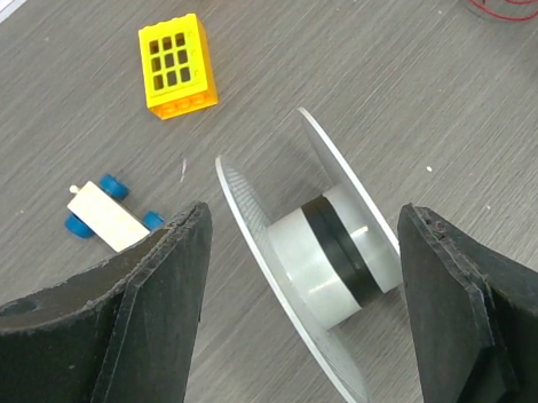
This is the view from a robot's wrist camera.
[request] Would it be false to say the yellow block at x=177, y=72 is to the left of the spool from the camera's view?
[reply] no
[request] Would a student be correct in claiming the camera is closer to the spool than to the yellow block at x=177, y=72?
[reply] yes
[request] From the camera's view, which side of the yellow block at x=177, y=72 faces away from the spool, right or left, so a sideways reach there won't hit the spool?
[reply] left
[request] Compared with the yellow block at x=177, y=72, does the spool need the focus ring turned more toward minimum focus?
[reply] yes
